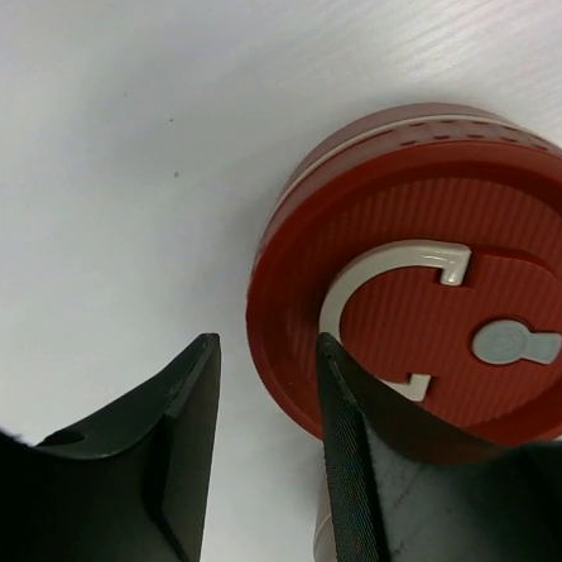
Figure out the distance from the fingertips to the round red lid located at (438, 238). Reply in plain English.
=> From the fingertips, the distance to the round red lid located at (438, 238) comes to 5.9 cm.
